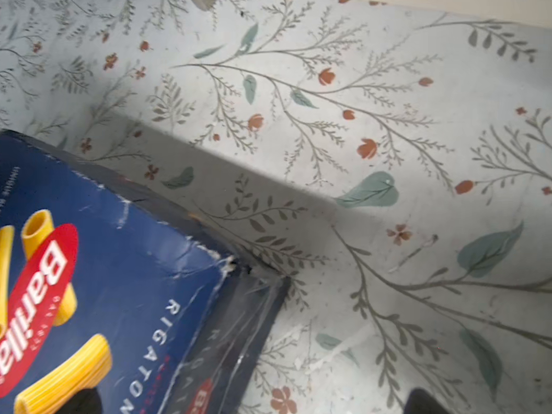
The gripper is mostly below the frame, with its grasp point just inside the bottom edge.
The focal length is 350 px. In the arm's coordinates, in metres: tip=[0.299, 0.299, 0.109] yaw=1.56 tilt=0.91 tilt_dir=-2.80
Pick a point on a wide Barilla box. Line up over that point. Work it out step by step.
Wide Barilla box: at (82, 288)
Going straight down, the gripper lands at: (326, 381)
Error right in the picture ≈ -0.098 m
Error up in the picture ≈ 0.040 m
Picture right, in the arm's axes = (cos(yaw), sin(yaw)) = (cos(1.56), sin(1.56)) = (0.011, 1.000)
Picture up, in the arm's axes = (-sin(yaw), cos(yaw)) = (-1.000, 0.011)
Move = error right * picture right + error up * picture up = -0.098 * (0.011, 1.000) + 0.040 * (-1.000, 0.011) = (-0.041, -0.098) m
Target = tip + move = (0.299, 0.299) + (-0.041, -0.098) = (0.258, 0.201) m
Length of the move = sqrt((-0.041)^2 + (-0.098)^2) = 0.106 m
Lined up before moving (within 0.02 m)? 0.106 >= 0.02, so no
